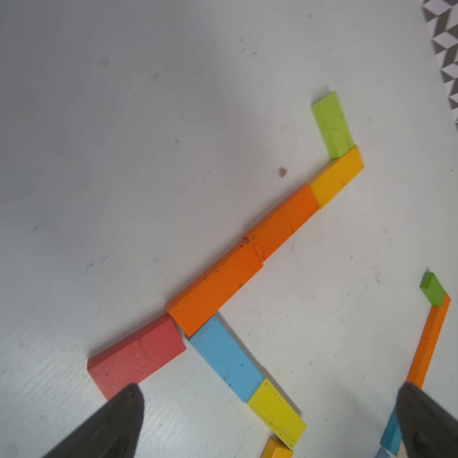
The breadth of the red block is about 1.3 inches.
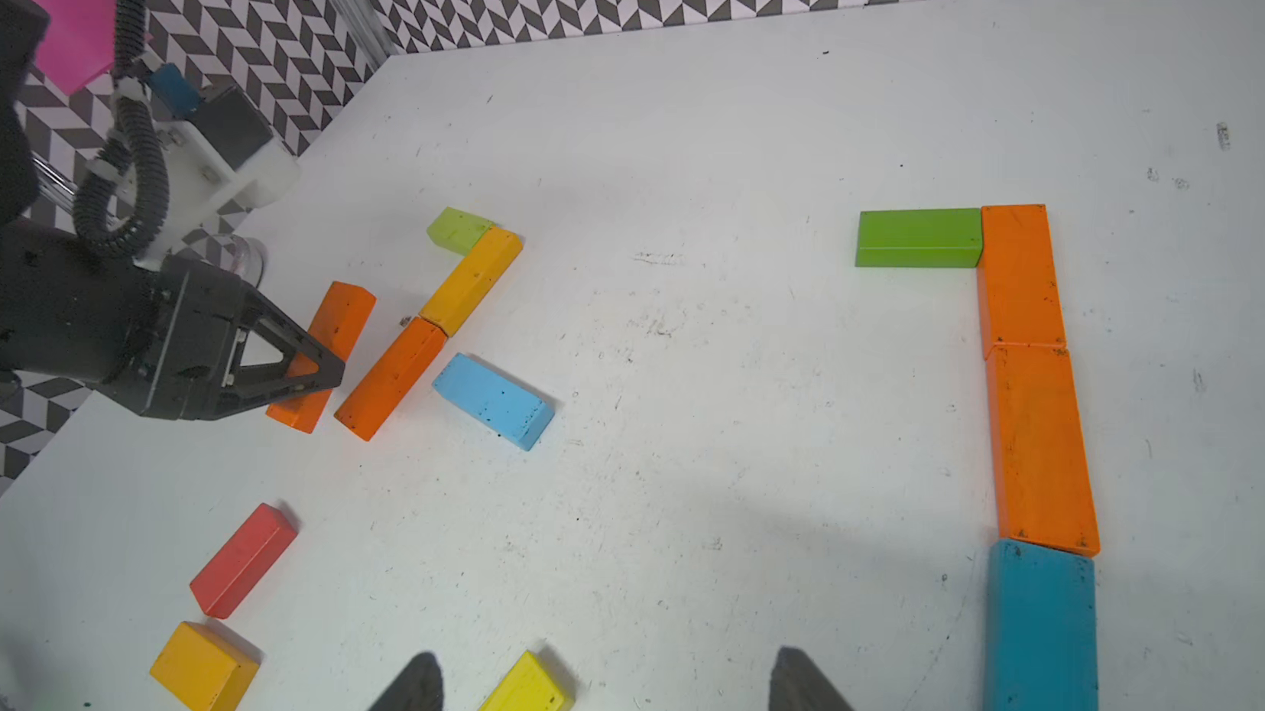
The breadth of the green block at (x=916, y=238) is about 1.3 inches.
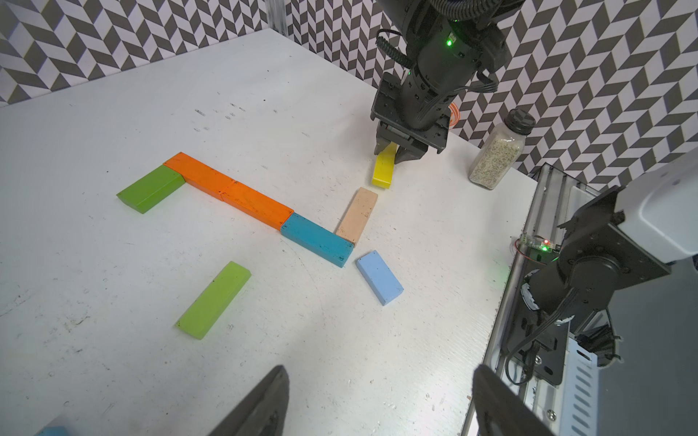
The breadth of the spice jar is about 2.0 inches.
